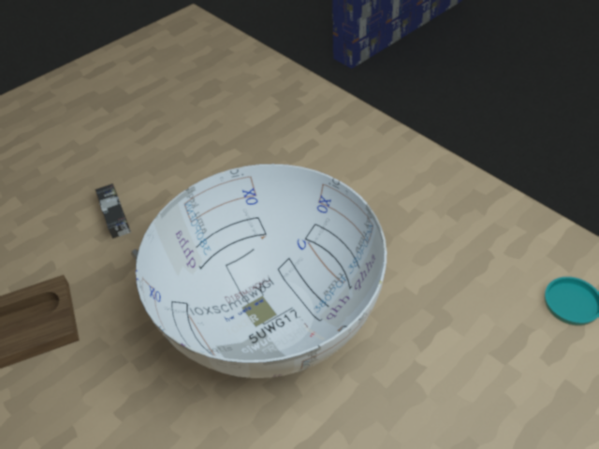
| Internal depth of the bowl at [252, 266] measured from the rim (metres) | 0.099 |
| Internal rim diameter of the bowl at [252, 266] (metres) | 0.208 |
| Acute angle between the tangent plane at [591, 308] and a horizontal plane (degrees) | 0 |
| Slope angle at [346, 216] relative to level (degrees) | 71 |
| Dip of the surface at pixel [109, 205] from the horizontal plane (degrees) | 0 |
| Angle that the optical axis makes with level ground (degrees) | 49 |
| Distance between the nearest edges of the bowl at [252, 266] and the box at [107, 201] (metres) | 0.107 |
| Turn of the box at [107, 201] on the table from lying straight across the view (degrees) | 65 |
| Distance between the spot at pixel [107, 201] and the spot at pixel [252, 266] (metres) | 0.192 |
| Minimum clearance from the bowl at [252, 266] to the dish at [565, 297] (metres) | 0.172 |
